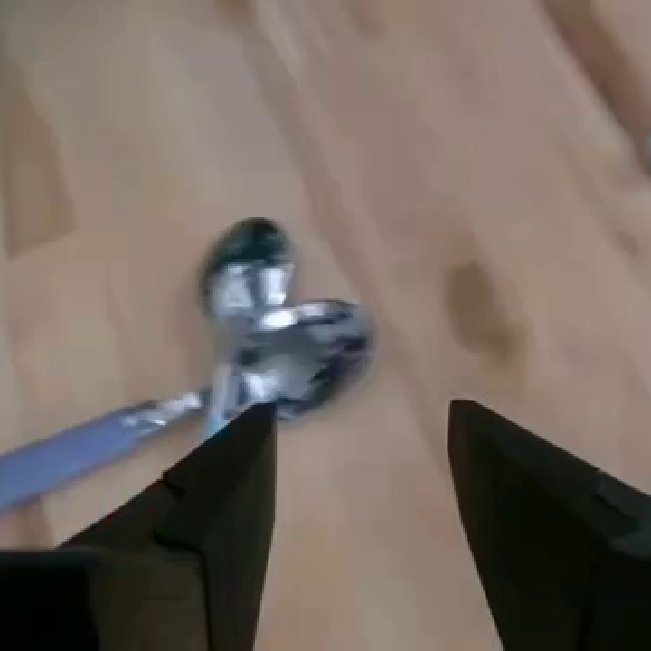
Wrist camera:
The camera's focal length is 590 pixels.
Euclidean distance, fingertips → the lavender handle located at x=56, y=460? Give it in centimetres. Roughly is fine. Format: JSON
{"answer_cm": 13}
